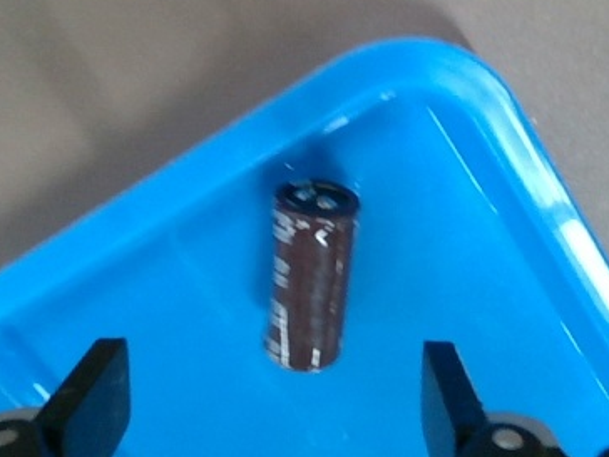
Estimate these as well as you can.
Q: The capacitor width, in m? Just the number.
A: 0.026
Q: How far from the camera would you say the capacitor is, in m? Just the number.
A: 0.212
Q: What size is the capacitor along its longest edge, in m? Just the number.
A: 0.068
Q: how far away is the tray from the camera in this shot
Measure in m. Just the number.
A: 0.199
